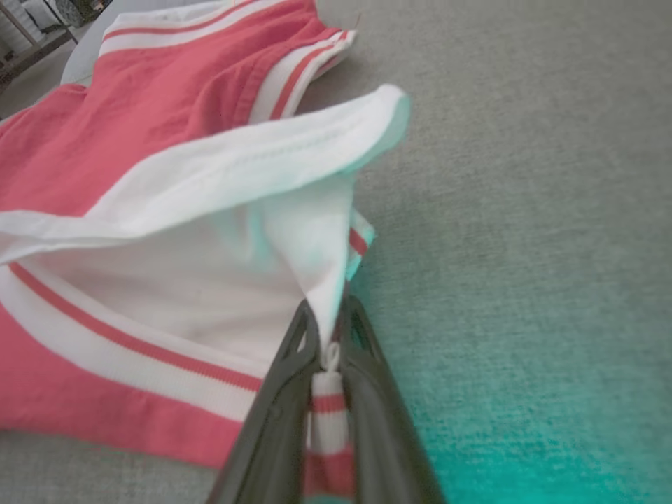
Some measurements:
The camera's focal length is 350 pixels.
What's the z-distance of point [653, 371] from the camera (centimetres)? 7.6 centimetres
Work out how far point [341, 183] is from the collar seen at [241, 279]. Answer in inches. 1.6 inches
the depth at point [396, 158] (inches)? 5.0 inches
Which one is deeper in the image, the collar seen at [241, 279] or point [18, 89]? Point [18, 89]
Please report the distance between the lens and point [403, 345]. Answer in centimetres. 9.1 centimetres
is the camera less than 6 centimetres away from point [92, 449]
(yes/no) No
